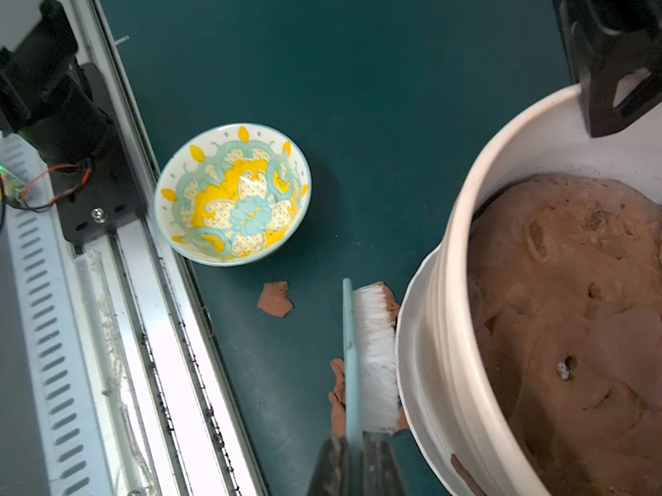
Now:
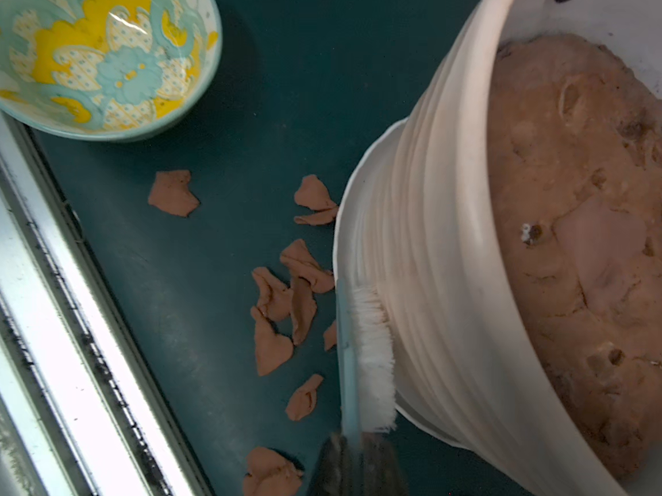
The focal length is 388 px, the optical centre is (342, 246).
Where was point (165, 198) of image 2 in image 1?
[269, 303]
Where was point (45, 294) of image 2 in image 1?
[186, 376]
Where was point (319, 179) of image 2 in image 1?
[385, 284]
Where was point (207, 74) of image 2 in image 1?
[300, 213]
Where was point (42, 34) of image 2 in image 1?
[199, 195]
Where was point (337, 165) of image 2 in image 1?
[400, 272]
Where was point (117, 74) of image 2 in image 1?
[243, 216]
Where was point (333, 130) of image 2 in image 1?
[400, 244]
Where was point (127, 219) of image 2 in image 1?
[242, 320]
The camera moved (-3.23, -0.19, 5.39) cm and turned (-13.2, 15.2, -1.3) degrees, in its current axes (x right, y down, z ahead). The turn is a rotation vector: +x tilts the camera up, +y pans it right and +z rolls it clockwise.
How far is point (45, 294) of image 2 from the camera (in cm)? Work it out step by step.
In image 1: (186, 376)
Lens distortion: small, but non-square pixels can throw off triangulation
Estimated depth ≈ 23.0 cm
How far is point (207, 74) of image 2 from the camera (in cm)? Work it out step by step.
In image 1: (300, 213)
Lens distortion: small, but non-square pixels can throw off triangulation
Estimated depth ≈ 21.6 cm
